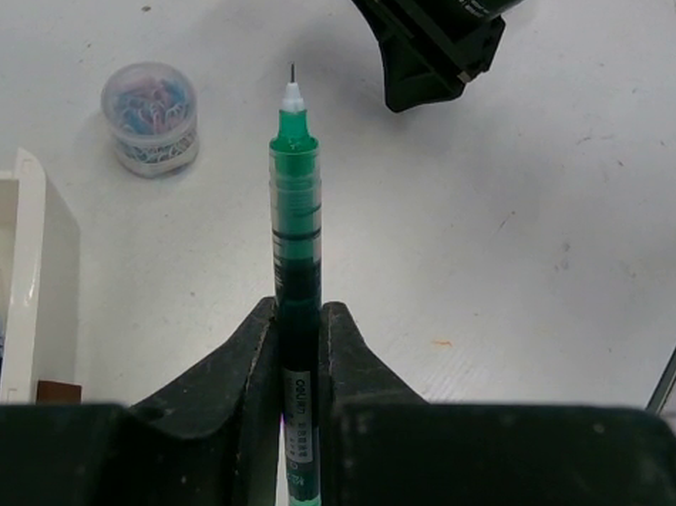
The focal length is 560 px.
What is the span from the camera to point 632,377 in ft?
1.323

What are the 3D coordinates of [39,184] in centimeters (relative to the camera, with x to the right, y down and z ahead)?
(-16.1, -3.7, 29.5)

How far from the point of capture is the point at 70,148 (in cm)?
38.5

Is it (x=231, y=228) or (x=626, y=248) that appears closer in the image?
(x=231, y=228)

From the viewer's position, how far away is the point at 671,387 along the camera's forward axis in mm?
406

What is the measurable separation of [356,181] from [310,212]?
31.2cm

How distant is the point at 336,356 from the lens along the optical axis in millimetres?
103

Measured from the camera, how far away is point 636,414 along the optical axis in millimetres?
35

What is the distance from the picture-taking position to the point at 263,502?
104mm

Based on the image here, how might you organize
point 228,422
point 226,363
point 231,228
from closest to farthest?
point 228,422 < point 226,363 < point 231,228

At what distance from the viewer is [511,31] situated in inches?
19.66

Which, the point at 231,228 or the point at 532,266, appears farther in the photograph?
the point at 532,266

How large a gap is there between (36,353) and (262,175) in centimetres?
19.5

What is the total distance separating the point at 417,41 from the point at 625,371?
0.897 ft

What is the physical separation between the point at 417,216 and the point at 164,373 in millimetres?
208

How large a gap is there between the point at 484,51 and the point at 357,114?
11.3cm

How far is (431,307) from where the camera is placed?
39.4 centimetres

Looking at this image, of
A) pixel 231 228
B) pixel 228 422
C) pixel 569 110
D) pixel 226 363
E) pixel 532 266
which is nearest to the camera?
pixel 228 422

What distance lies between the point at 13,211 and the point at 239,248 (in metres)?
0.140

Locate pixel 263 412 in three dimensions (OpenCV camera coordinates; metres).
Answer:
(-0.013, 0.029, 0.101)

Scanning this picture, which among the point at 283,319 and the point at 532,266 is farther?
the point at 532,266

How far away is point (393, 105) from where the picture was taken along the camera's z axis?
40.8 cm

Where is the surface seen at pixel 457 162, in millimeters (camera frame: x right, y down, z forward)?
(93, -71, 439)
